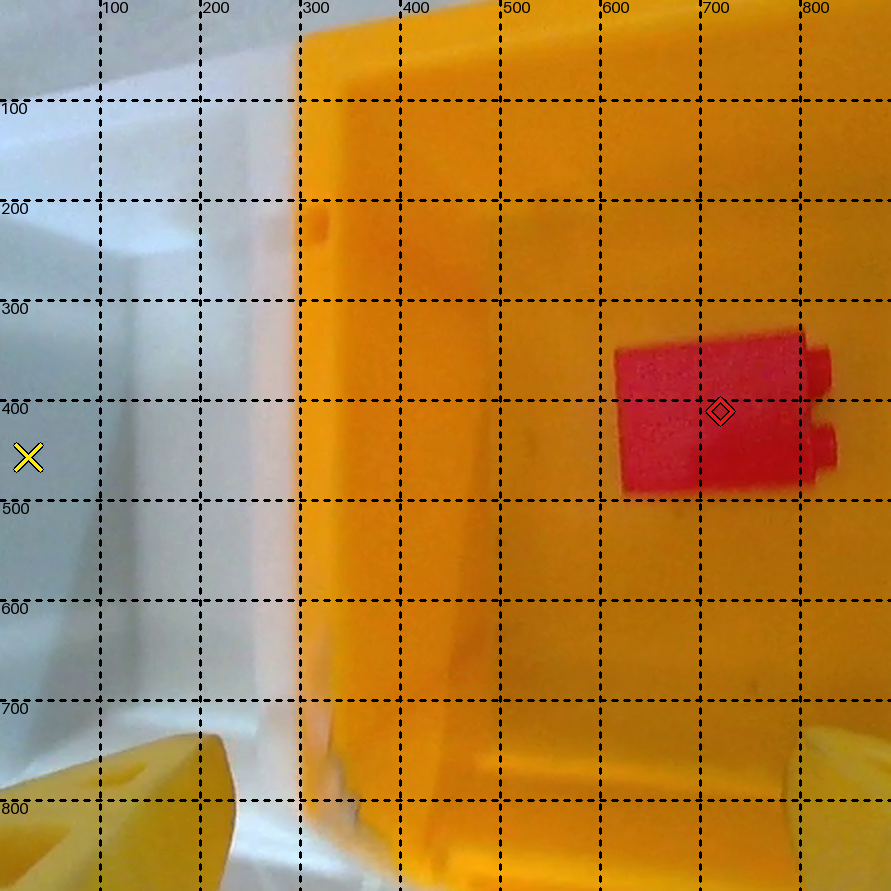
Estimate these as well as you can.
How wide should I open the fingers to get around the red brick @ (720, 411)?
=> 1.5 inches
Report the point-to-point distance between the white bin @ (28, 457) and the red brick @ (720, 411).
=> 7.2 inches
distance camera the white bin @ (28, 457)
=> 8.4 inches
